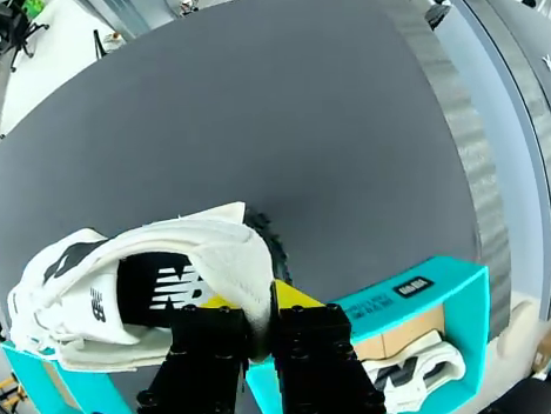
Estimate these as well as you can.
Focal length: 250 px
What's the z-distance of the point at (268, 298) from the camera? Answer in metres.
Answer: about 0.103 m
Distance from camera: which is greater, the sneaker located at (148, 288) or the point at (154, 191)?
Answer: the point at (154, 191)
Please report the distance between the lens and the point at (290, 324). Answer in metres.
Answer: about 0.083 m
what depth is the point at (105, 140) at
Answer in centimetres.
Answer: about 41.6 cm
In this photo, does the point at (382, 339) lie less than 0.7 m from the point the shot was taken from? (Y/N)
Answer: Y
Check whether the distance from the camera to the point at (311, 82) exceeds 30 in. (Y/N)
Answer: N
